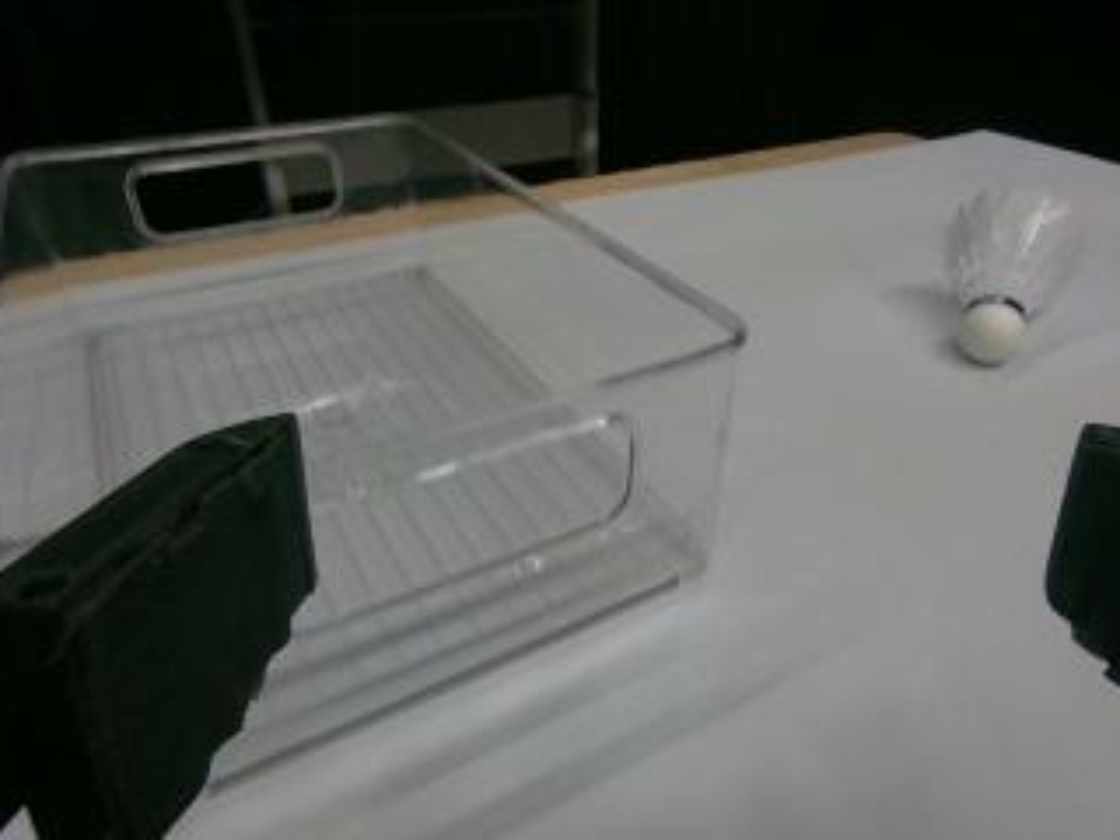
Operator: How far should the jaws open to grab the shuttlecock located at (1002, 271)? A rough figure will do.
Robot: 0.05 m
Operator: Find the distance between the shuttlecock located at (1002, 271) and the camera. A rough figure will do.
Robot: 0.33 m
